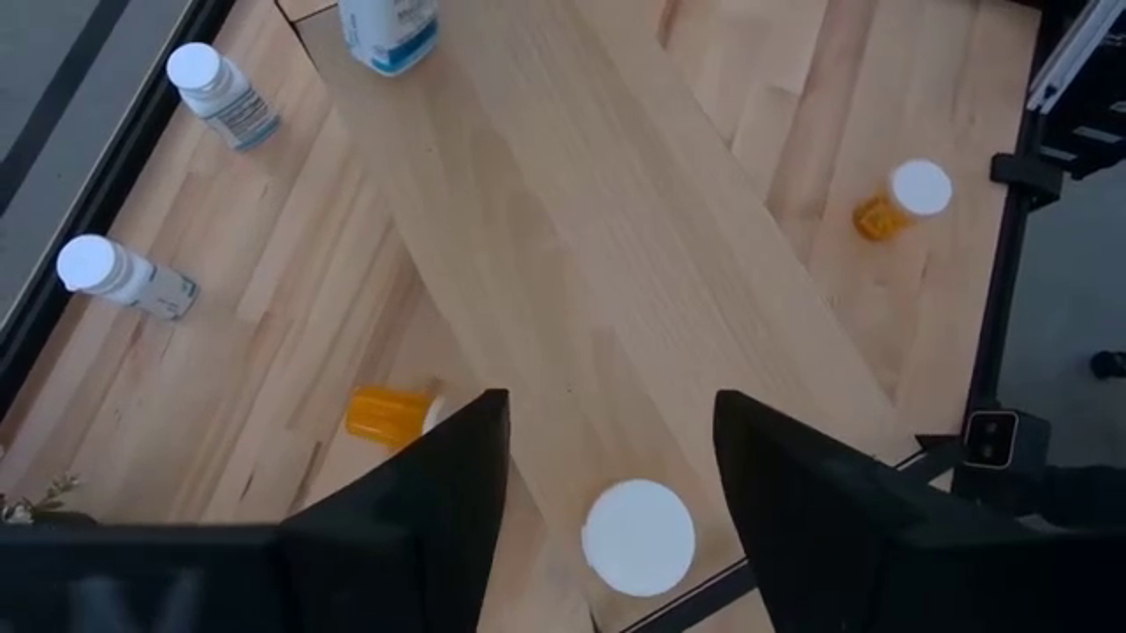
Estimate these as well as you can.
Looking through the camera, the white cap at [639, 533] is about 23.1 centimeters away.
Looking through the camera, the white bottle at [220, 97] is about 43.4 centimeters away.
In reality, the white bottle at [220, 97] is 4.8 centimeters wide.
